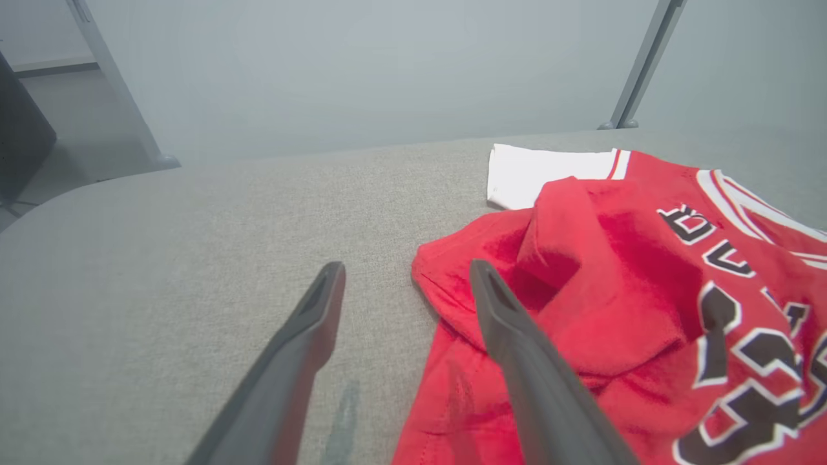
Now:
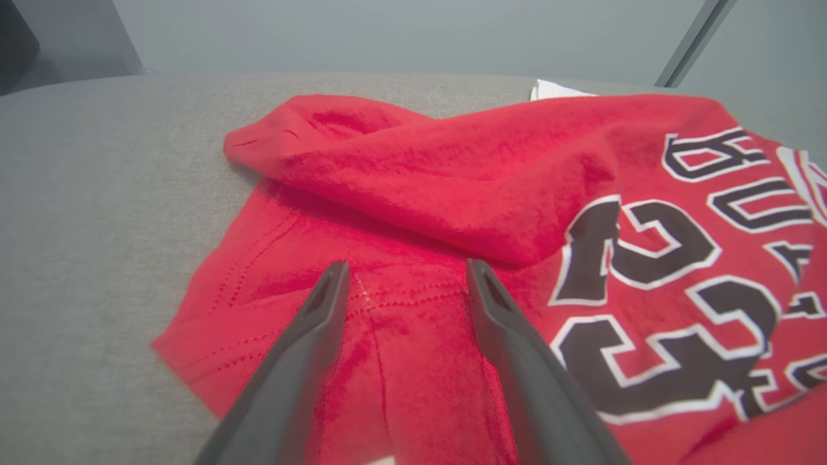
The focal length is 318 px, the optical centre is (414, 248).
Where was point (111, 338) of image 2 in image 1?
[197, 376]
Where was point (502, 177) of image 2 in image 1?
[461, 234]
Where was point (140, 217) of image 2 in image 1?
[202, 288]
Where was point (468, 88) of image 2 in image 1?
[438, 157]
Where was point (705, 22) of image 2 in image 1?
[644, 62]
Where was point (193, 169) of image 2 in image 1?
[235, 248]
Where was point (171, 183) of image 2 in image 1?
[220, 260]
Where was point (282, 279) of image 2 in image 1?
hidden
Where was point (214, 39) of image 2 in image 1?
[222, 123]
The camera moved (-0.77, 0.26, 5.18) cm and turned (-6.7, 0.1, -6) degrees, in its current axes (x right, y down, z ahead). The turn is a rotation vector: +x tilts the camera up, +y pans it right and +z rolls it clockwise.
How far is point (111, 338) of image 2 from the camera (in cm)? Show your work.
In image 1: (197, 376)
Lens distortion: too large to triangulate
Depth by eye: about 10.1 cm
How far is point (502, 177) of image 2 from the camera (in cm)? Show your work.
In image 1: (461, 234)
Lens distortion: small
Without the rotation = (461, 234) rotated by (6.7, -0.1, 6) degrees = (464, 202)
Parallax in x = 464 - 502 = -38 px
Pixels from centre = 464 - 414 = 50 px
Depth = (focal length * move right - pixels from centre * move ahead) / parallax = (318 * (-0.77) - 50 * 5.18) / (-38) = (-244.86 - 259) / (-38) = -503.86 / (-38) = 13.3 cm
